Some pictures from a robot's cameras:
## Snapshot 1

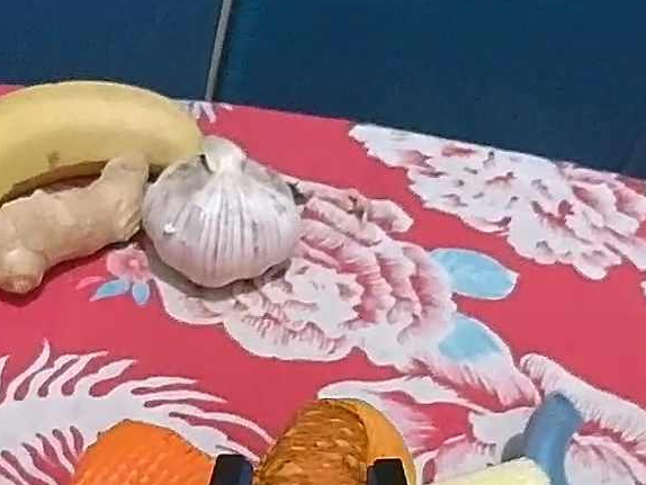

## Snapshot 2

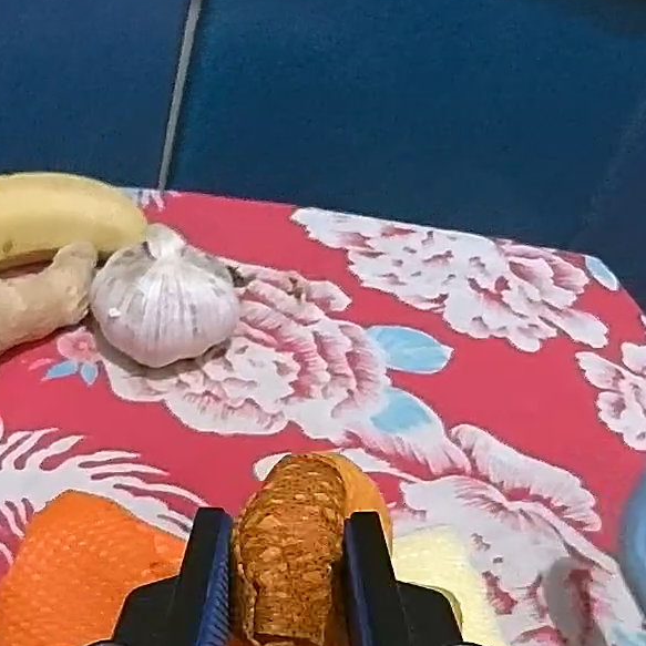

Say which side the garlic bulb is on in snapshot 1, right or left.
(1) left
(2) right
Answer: (1)
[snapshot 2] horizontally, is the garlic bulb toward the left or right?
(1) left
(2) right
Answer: (1)
